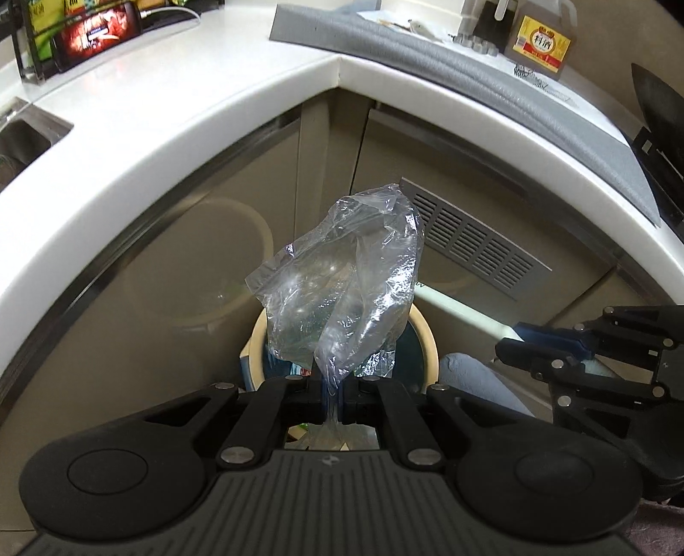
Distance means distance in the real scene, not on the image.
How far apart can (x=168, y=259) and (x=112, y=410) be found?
162 millimetres

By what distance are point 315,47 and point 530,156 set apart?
0.829 ft

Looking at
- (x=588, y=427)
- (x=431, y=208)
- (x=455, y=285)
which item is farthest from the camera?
(x=455, y=285)

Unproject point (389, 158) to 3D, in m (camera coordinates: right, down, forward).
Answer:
(0.065, -0.154, 0.364)

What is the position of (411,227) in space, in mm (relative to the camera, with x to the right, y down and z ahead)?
(32, -25, 133)

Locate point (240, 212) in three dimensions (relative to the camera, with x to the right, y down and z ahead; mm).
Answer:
(-94, -71, 299)

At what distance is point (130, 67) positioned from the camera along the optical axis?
242mm

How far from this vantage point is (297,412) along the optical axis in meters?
0.098

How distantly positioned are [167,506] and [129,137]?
8.32 inches

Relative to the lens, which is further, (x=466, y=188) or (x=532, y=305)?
(x=532, y=305)

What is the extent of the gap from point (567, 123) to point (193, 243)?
1.410 feet

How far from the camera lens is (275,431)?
0.073m

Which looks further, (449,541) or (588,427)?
(588,427)

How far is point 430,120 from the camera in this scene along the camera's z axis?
0.914 feet

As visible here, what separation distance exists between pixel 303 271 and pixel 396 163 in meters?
0.274

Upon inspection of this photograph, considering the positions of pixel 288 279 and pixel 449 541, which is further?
pixel 288 279

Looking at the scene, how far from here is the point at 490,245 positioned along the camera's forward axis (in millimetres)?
370

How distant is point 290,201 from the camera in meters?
0.391

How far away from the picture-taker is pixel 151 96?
19.5 centimetres

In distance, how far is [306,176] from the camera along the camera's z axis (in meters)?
0.393

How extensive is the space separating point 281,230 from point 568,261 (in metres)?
0.370

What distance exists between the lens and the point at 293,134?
0.306 metres

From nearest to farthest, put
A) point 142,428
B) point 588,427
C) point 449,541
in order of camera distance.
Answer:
point 449,541 → point 142,428 → point 588,427
